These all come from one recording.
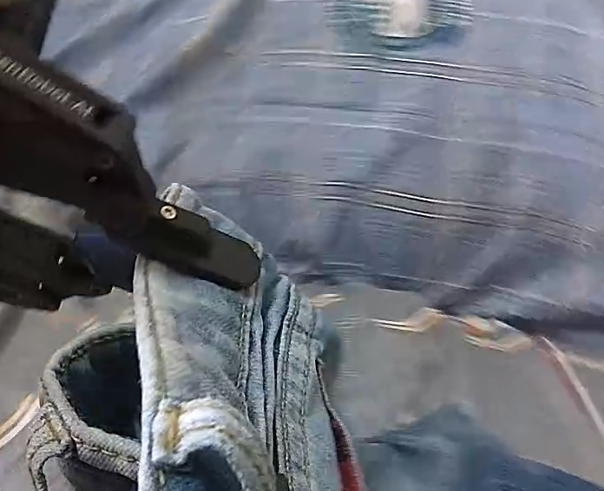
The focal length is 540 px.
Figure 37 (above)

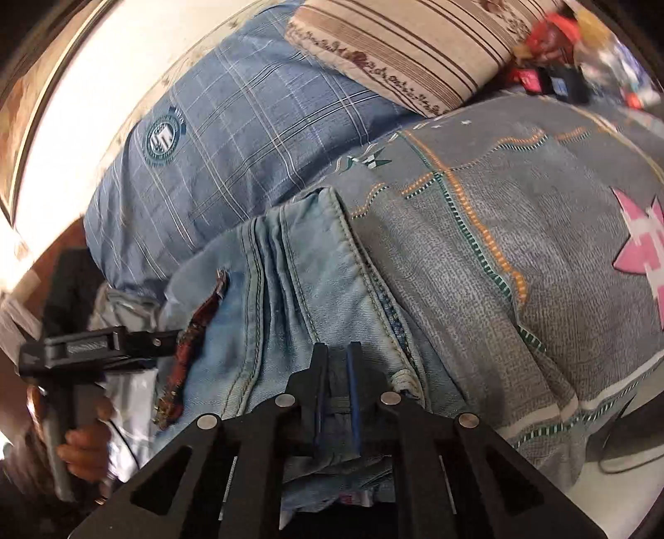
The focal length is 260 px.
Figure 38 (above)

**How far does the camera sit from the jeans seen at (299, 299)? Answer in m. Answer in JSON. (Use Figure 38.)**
{"value_m": 0.139}

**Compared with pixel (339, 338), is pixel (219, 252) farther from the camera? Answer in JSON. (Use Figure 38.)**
{"value": true}

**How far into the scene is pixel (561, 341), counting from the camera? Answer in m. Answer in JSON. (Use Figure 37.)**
{"value_m": 0.473}

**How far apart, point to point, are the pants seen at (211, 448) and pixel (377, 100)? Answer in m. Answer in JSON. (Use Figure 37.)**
{"value_m": 0.533}

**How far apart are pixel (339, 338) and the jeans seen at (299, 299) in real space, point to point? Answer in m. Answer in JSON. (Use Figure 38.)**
{"value_m": 0.034}

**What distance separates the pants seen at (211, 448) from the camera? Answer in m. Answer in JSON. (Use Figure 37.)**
{"value_m": 0.090}

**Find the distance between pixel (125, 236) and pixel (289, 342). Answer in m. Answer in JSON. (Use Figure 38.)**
{"value_m": 0.695}

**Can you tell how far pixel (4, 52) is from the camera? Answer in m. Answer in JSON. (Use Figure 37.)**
{"value_m": 0.090}

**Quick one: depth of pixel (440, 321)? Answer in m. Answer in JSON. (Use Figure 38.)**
{"value_m": 0.108}

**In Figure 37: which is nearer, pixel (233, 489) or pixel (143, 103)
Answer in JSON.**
{"value": "pixel (233, 489)"}

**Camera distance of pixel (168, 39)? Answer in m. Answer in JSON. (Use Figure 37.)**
{"value_m": 0.618}

